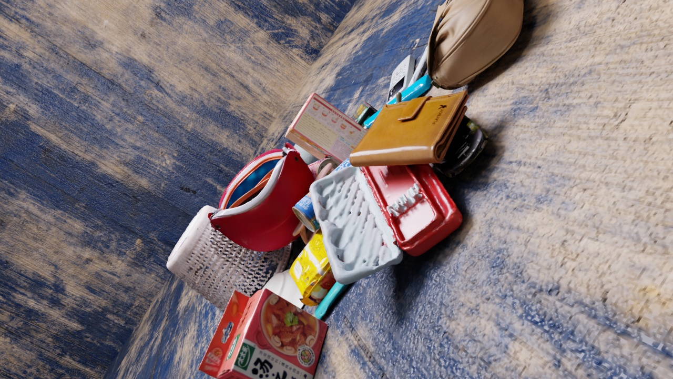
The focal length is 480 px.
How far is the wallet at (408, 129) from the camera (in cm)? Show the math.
Opposite edges: (351, 164), (466, 91)
Actual size across the line of sight ≈ 16.8 cm
Size in pixels = √((466 - 351)² + (164 - 91)²) = 136 px
Distance from the camera = focal length × actual size / size in pixels = 480 × 16.8 / 136 = 59.3 cm
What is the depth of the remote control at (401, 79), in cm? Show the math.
Opposite edges: (411, 55), (387, 103)
Actual size across the line of sight ≈ 10.7 cm
Size in pixels = √((411 - 387)² + (103 - 55)²) = 54 px
Distance from the camera = focal length × actual size / size in pixels = 480 × 10.7 / 54 = 95.1 cm
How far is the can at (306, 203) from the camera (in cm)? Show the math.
Opposite edges: (350, 164), (297, 218)
Actual size across the line of sight ≈ 12.0 cm
Size in pixels = √((350 - 297)² + (218 - 164)²) = 76 px
Distance from the camera = focal length × actual size / size in pixels = 480 × 12.0 / 76 = 75.8 cm
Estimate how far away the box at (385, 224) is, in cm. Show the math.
Opposite edges: (323, 243), (446, 191)
Actual size across the line of sight ≈ 16.2 cm
Size in pixels = √((446 - 323)² + (243 - 191)²) = 134 px
Distance from the camera = focal length × actual size / size in pixels = 480 × 16.2 / 134 = 58.0 cm
